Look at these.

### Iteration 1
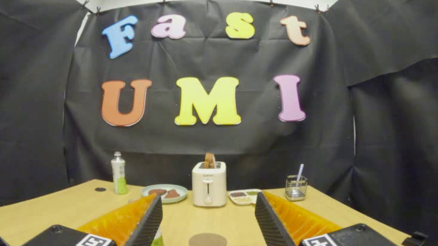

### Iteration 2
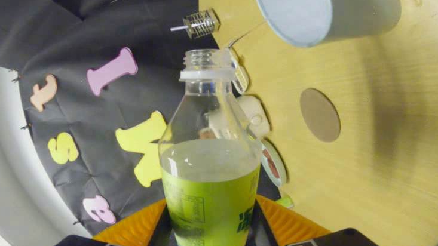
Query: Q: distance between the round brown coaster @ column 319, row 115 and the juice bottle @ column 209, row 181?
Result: ~280 millimeters
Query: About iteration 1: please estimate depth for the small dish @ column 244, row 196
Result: ~735 millimeters
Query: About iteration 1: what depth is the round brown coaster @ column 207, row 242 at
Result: ~380 millimeters
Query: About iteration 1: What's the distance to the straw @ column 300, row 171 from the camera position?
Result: ~735 millimeters
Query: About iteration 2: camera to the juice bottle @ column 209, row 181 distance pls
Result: ~94 millimeters
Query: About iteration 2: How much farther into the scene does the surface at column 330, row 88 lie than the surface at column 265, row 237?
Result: ~152 millimeters
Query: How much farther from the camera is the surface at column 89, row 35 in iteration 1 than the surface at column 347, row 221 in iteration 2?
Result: 723 millimeters
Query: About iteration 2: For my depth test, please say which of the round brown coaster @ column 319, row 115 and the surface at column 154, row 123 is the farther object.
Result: the surface at column 154, row 123
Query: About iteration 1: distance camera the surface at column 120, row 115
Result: ~970 millimeters
